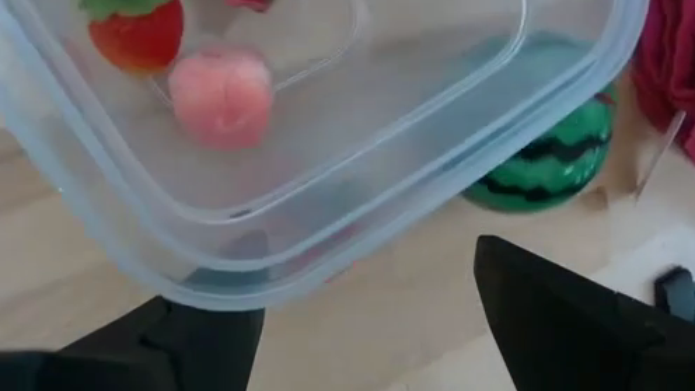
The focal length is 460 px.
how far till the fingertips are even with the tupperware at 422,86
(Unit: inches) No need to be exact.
Roughly 3 in.
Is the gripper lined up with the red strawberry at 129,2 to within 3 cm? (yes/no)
No.
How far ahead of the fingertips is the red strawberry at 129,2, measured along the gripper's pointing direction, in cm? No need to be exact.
That'd be 3 cm.
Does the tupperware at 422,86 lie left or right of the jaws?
Right, I think.
